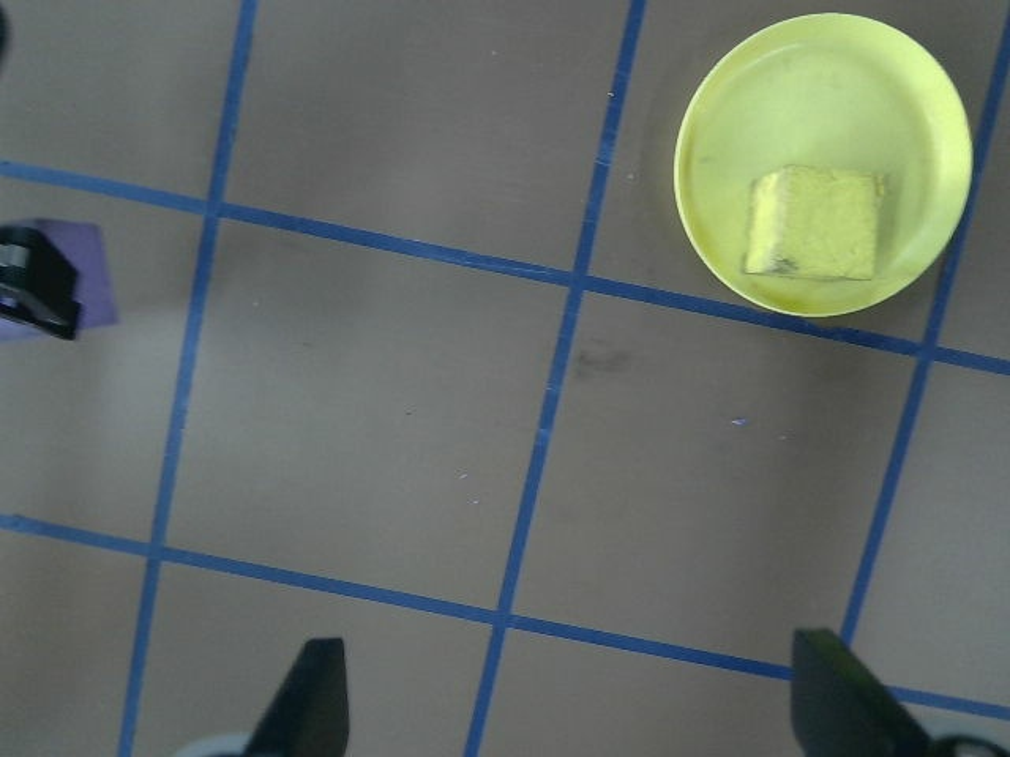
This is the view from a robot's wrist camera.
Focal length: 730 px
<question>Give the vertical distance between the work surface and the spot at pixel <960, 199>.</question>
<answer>The spot at pixel <960, 199> is 23mm above the work surface.</answer>
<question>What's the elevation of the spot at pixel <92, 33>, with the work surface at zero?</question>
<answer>Measured up from the work surface, the spot at pixel <92, 33> is at 0mm.</answer>
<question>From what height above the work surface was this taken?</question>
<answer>The lens's height over the work surface is 489mm.</answer>
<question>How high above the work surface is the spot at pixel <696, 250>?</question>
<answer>Measured up from the work surface, the spot at pixel <696, 250> is at 21mm.</answer>
